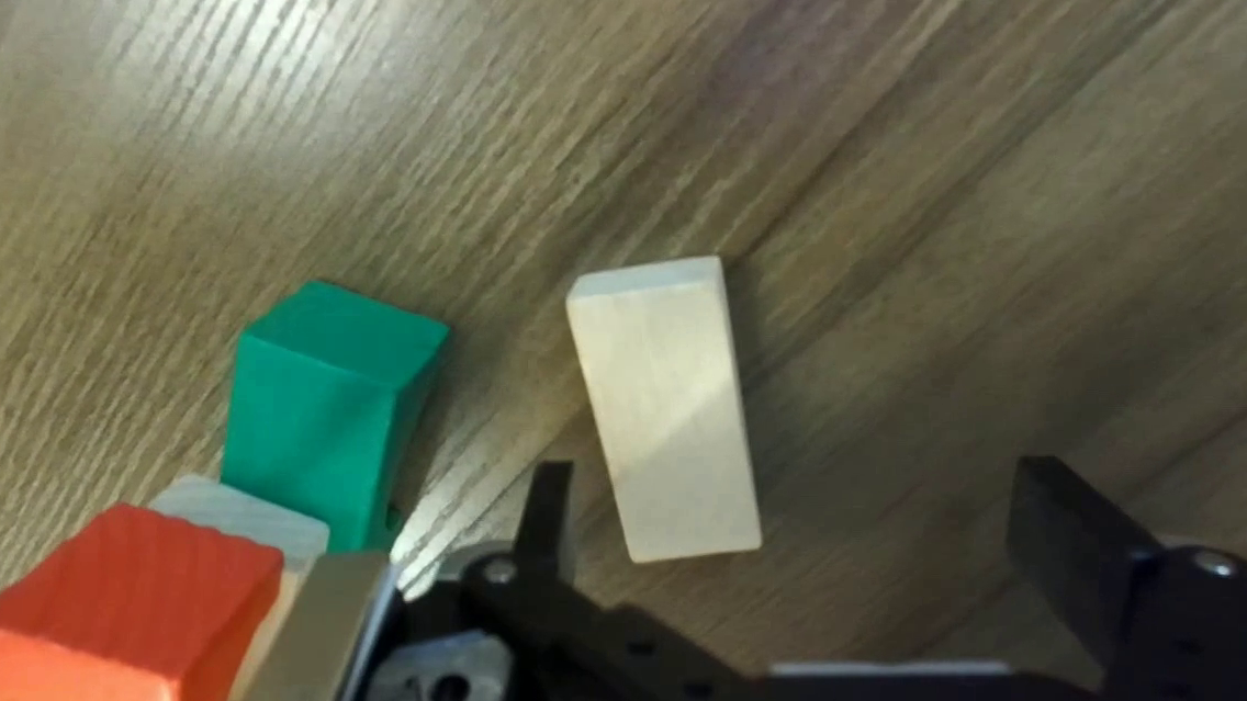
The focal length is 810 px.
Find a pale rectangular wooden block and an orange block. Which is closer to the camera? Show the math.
Pale rectangular wooden block: at (670, 418), depth ≈ 15.3 cm
Orange block: at (122, 648), depth ≈ 11.3 cm
Compare the depths: 11.3 < 15.3
Closer to the camera: orange block
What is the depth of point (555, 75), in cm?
14.2
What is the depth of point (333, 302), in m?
0.157
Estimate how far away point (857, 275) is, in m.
0.155
